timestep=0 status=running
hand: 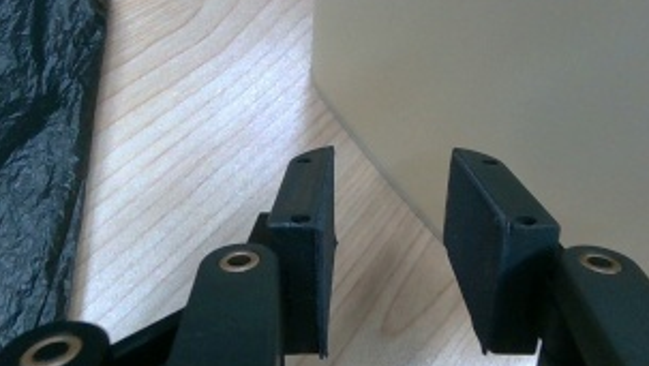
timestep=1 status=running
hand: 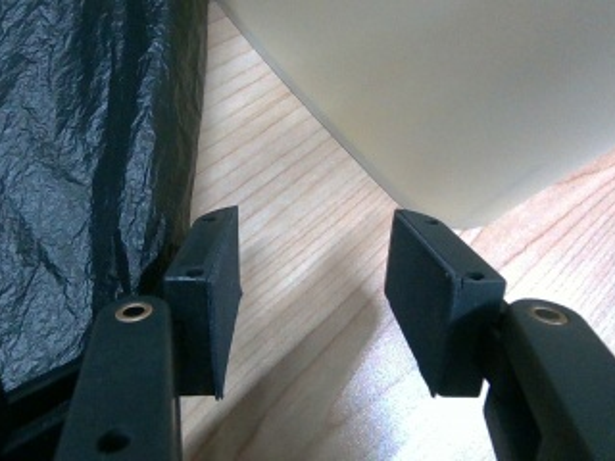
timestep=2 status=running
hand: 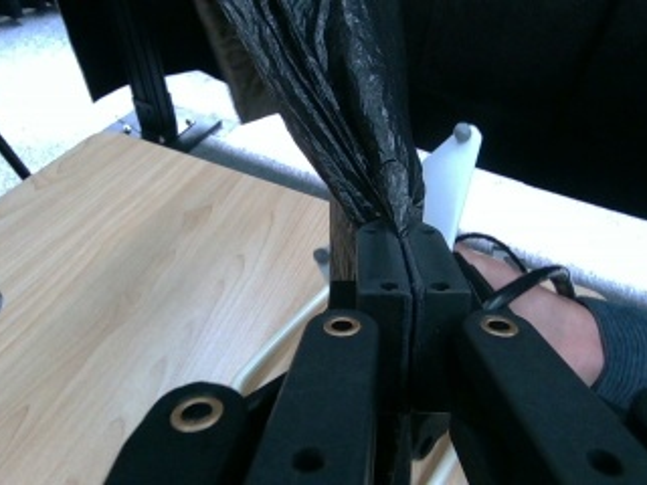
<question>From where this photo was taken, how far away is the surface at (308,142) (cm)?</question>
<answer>12.1 centimetres</answer>
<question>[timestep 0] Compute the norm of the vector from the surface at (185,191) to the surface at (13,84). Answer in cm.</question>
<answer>6.3 centimetres</answer>
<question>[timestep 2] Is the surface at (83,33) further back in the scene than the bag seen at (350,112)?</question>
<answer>yep</answer>
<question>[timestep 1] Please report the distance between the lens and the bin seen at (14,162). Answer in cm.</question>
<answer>10.5 centimetres</answer>
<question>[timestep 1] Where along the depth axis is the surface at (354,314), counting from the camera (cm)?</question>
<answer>11.3 centimetres</answer>
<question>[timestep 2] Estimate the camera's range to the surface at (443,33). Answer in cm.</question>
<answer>104.4 centimetres</answer>
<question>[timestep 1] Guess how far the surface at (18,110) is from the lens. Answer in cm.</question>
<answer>10.8 centimetres</answer>
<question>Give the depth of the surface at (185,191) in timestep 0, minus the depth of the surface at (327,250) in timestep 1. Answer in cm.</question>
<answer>2.9 centimetres</answer>
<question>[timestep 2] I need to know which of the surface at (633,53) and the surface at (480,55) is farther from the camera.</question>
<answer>the surface at (480,55)</answer>
